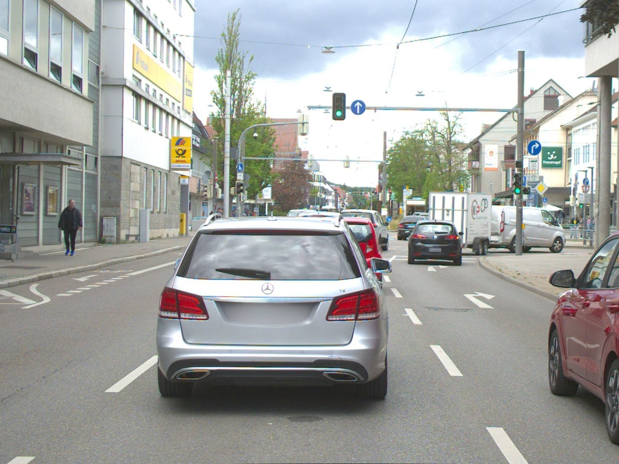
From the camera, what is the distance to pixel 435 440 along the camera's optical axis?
8.88 metres

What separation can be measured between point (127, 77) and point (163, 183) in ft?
32.5

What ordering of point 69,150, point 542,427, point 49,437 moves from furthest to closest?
point 69,150, point 542,427, point 49,437

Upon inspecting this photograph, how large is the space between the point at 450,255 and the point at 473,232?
31.8 ft

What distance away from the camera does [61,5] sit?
40.7 metres

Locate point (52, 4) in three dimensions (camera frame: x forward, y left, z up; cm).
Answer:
(3938, 762, 671)

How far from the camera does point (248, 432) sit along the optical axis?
29.9 feet

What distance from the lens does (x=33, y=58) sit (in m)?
37.1

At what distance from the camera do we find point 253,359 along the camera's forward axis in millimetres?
9376

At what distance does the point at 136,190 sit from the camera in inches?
2150

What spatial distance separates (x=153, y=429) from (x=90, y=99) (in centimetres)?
3607

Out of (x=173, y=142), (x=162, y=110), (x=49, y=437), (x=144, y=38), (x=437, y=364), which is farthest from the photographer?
(x=173, y=142)

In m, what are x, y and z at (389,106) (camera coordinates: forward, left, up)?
(50.47, -3.02, 4.75)

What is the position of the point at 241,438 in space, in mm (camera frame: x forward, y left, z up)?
(8969, 462, -1387)

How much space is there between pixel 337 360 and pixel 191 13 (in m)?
64.2

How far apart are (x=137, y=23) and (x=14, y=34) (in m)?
19.0

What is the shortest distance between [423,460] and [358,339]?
4.58 ft

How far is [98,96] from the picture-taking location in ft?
150

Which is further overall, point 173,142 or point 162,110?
point 173,142

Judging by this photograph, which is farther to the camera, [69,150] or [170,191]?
[170,191]

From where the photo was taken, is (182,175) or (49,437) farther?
(182,175)

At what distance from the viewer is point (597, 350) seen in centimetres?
994

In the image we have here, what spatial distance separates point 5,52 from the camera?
3343 centimetres
